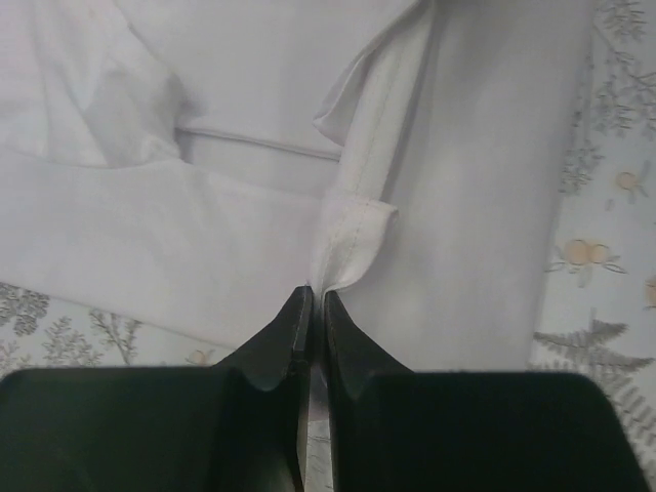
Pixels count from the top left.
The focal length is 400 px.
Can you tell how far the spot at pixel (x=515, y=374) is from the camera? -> 34 millimeters
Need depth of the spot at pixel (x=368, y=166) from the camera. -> 151 millimeters
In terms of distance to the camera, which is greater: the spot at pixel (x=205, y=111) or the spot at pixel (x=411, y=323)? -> the spot at pixel (x=205, y=111)
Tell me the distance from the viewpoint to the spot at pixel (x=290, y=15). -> 236 millimeters
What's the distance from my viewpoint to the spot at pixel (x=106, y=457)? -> 30 millimeters
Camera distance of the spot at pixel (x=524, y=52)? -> 203 millimeters
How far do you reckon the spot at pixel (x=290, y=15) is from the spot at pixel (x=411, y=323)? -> 190 millimeters
